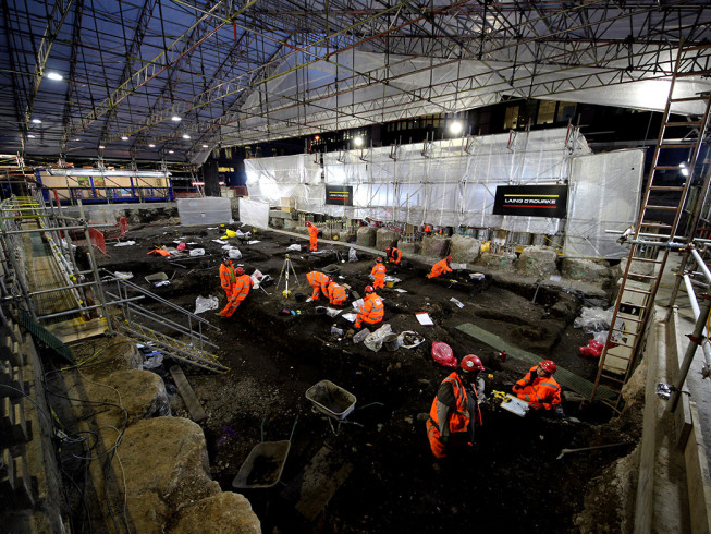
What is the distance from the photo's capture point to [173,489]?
2.79 metres

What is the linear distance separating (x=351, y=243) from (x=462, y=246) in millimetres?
6369

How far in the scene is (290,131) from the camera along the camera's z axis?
24.0 meters

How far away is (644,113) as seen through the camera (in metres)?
18.4

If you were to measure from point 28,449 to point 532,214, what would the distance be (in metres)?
14.3

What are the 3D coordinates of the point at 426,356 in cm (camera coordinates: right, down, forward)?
(153, 197, 654)

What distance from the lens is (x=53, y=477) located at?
242cm

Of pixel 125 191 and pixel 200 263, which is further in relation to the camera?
pixel 125 191

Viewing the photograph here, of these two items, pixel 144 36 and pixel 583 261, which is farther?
pixel 144 36

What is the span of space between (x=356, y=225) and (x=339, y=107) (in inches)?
295

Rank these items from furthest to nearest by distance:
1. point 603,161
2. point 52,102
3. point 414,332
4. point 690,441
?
1. point 52,102
2. point 603,161
3. point 414,332
4. point 690,441

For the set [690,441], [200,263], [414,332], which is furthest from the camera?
[200,263]

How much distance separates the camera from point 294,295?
9.33 metres

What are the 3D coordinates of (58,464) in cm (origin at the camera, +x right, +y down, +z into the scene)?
(-288, 192, 279)

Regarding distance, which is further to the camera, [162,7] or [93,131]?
[93,131]

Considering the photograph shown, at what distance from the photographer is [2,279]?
164 inches

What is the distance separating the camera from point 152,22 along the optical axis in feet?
52.9

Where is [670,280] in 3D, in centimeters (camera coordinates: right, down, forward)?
(771, 34, 752)

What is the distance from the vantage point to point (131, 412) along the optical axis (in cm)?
355

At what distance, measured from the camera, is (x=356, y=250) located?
15.7 m

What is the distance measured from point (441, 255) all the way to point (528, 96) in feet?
25.8

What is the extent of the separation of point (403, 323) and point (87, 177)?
30.5m

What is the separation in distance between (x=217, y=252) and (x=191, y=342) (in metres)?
9.08
